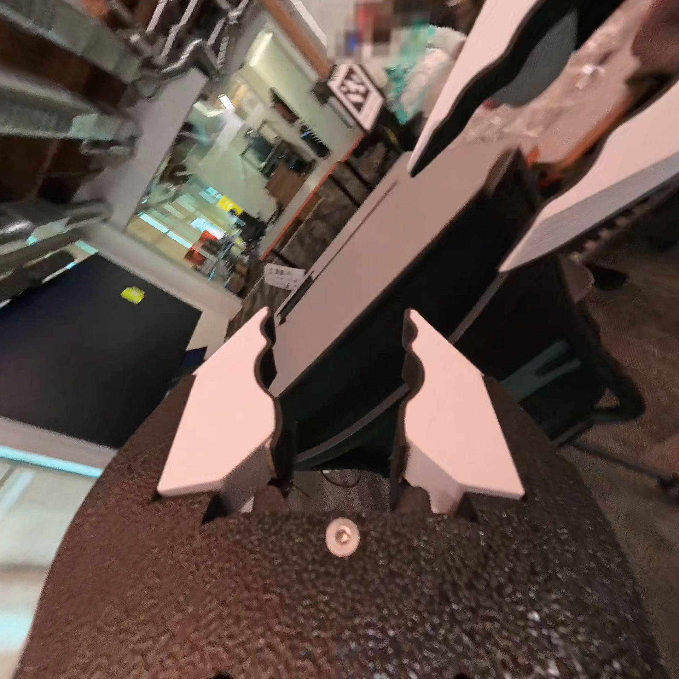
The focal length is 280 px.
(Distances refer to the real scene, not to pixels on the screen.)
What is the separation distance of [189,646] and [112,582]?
0.02 m

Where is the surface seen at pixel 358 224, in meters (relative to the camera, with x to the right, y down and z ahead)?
(0.083, -0.506, 1.255)

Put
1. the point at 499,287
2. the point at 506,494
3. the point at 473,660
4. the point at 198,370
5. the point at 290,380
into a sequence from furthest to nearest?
the point at 290,380, the point at 499,287, the point at 198,370, the point at 506,494, the point at 473,660

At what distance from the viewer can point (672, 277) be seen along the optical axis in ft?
3.15

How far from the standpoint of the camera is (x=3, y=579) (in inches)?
74.97

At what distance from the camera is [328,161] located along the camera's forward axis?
3139 millimetres

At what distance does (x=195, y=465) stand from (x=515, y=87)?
18.8cm

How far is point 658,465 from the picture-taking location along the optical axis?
2.563ft

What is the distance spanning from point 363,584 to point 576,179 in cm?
12.6

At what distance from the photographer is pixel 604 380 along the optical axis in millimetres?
511

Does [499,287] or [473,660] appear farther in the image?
[499,287]

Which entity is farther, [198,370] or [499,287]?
[499,287]

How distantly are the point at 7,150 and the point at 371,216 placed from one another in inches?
172.24

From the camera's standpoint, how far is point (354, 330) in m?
0.27

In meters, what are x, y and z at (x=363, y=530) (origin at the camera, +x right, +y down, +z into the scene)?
(0.004, 0.034, 0.051)

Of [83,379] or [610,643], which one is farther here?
[83,379]

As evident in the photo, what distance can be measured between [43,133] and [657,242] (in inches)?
171.55

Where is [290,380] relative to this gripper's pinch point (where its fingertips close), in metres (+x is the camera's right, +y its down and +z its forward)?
(-0.172, 0.158, 0.839)

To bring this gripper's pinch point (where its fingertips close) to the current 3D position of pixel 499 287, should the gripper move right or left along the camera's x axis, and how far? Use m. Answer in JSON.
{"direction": "right", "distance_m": 0.134}

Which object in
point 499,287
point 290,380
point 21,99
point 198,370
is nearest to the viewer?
point 198,370

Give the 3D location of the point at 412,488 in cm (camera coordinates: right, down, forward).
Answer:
(1.6, 3.2, 6.2)

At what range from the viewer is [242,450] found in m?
0.07

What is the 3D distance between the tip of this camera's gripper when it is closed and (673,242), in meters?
1.47

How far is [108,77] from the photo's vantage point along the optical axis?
3.69 m

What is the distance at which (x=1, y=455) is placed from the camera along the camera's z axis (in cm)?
233.6

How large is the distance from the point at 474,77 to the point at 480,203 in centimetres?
11.0

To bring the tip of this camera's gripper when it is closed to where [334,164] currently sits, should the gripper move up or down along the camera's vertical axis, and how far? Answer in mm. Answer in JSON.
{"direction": "up", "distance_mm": 1709}
